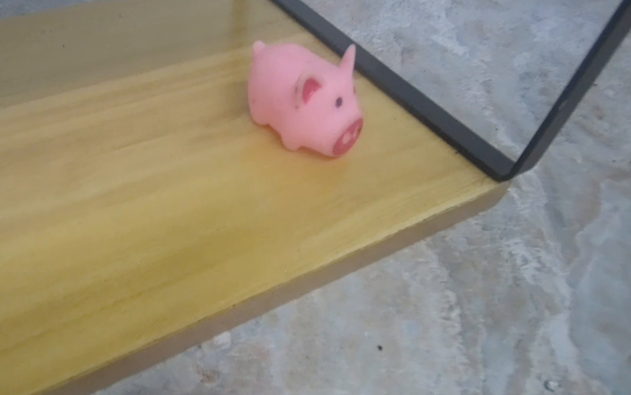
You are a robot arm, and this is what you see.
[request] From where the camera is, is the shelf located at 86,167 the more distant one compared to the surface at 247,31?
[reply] no
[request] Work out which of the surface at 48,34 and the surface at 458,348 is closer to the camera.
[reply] surface at 458,348
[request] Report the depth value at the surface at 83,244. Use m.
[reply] 0.124
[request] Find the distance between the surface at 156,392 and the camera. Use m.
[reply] 0.108
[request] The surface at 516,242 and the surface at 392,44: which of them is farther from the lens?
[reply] surface at 392,44
